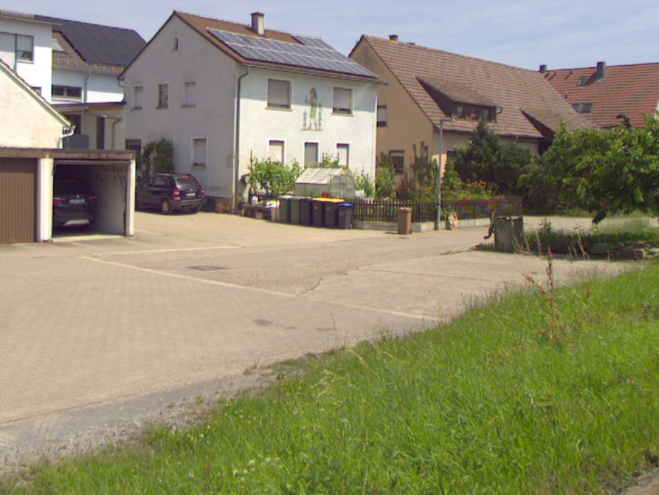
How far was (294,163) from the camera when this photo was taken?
34.2m

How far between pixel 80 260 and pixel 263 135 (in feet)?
61.3

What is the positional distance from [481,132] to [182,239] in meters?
24.9

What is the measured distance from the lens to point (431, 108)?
45045 millimetres

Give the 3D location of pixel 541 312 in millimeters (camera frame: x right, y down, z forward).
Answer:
(2680, 771, 10259)

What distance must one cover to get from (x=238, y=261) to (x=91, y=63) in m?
26.9

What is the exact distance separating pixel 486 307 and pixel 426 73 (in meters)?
40.4

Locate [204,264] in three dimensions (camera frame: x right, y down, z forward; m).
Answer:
(-2.84, 0.40, 16.60)

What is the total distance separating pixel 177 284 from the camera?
13.2 metres

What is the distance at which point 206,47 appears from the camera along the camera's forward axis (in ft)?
108

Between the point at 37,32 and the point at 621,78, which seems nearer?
the point at 37,32

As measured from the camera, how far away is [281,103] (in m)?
34.7

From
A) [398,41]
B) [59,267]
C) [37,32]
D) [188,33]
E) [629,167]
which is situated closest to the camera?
[59,267]

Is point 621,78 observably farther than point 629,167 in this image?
Yes

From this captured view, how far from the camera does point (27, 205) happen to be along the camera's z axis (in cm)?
1866

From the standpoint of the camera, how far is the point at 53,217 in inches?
798

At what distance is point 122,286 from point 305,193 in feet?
60.9

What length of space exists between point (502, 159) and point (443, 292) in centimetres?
2976

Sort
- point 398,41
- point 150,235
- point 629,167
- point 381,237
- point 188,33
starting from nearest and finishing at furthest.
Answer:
point 629,167 → point 150,235 → point 381,237 → point 188,33 → point 398,41

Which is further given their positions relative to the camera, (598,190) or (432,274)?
(598,190)

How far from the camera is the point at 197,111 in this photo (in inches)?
1327

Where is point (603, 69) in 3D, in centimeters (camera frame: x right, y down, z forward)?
(2603, -1674, 7530)

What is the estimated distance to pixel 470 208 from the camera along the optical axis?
3109cm
